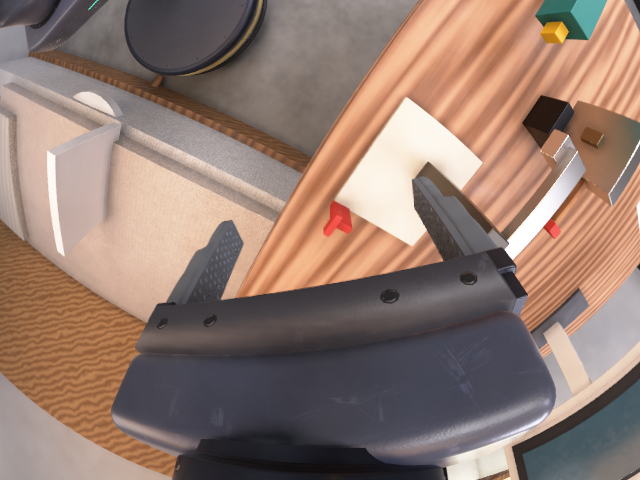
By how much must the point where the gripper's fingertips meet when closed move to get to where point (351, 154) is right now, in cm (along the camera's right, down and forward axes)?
(5.2, -12.7, 26.5)

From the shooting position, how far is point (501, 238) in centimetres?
23.4

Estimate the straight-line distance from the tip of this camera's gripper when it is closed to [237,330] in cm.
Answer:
10.3

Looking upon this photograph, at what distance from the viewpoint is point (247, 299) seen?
0.239 feet

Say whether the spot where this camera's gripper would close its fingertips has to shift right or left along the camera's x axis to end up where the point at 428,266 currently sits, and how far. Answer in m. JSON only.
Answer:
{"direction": "right", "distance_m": 0.028}

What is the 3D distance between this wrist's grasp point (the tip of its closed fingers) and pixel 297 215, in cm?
33.9

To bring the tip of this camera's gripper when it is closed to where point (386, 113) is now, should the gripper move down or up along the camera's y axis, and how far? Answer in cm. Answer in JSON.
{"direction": "up", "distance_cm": 18.7}

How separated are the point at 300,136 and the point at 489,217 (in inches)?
35.56

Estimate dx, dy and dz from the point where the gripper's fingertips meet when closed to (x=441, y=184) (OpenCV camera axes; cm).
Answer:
(17.5, -6.4, 18.9)

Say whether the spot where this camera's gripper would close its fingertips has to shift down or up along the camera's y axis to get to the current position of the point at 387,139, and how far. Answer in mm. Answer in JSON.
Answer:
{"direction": "up", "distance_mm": 146}

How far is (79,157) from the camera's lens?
468 millimetres

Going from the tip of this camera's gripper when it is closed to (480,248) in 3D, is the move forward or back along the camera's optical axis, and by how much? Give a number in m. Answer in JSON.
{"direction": "back", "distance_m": 0.075}

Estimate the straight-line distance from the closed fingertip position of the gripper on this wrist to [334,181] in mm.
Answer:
307

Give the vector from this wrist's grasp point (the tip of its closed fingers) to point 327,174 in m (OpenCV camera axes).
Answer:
(0.012, -0.097, 0.287)

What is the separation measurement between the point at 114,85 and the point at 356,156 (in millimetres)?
1204

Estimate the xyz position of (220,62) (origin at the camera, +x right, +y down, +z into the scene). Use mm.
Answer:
(-382, -681, 791)

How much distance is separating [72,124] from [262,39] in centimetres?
82.8

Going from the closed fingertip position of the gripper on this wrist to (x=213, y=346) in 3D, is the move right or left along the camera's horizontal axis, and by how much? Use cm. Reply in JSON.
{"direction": "left", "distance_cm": 2.9}

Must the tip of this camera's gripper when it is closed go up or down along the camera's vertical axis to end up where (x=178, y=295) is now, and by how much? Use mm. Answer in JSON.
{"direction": "down", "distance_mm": 41}

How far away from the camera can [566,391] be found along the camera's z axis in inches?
49.53
